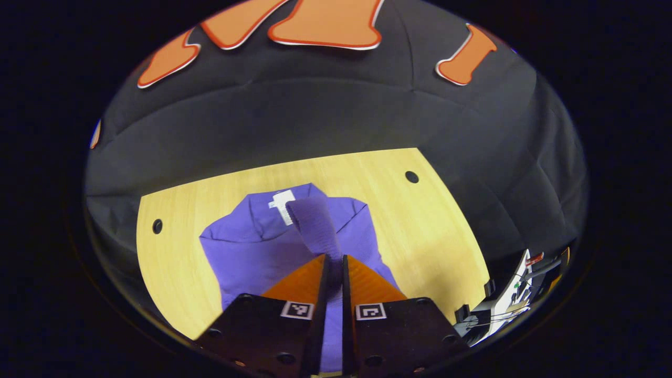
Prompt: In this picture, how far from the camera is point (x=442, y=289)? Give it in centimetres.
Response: 31.5 cm

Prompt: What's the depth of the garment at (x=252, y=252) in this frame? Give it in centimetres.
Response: 34.2 cm

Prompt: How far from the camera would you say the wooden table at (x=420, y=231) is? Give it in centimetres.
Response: 39.9 cm

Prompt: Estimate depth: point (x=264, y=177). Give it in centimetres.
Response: 44.5 cm

